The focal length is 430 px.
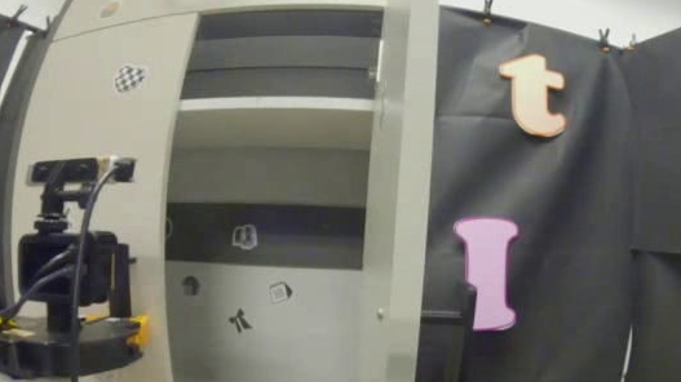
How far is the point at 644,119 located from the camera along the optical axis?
965 mm

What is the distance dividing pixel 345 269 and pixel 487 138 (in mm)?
554

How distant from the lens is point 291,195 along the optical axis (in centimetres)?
76.5

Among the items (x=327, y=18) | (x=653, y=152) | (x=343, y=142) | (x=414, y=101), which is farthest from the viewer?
(x=653, y=152)

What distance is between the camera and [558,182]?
989mm

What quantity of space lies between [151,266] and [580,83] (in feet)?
3.903

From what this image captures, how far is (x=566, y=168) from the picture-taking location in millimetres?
995

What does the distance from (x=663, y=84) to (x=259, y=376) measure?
4.434 ft

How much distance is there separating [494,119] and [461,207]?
28.8 cm

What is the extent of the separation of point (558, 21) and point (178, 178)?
3.910 feet

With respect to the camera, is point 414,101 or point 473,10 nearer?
point 414,101

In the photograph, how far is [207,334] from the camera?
2.522 feet

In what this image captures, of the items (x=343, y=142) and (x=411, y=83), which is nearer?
(x=411, y=83)

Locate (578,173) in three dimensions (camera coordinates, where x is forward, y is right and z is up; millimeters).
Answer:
(1007, 639, 85)

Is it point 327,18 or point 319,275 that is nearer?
point 327,18

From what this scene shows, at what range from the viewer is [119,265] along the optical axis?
1.332ft

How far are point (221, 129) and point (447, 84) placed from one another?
68.7 cm

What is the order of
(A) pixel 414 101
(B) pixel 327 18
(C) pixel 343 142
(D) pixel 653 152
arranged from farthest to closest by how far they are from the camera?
1. (D) pixel 653 152
2. (C) pixel 343 142
3. (B) pixel 327 18
4. (A) pixel 414 101

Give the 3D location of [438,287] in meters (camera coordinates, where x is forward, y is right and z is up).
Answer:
(0.959, 0.238, -0.262)

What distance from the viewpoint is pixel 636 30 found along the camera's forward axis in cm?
108.1

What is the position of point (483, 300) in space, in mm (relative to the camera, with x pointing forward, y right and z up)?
(942, 354, -298)

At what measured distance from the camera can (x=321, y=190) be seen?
29.93 inches

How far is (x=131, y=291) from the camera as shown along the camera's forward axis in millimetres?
437
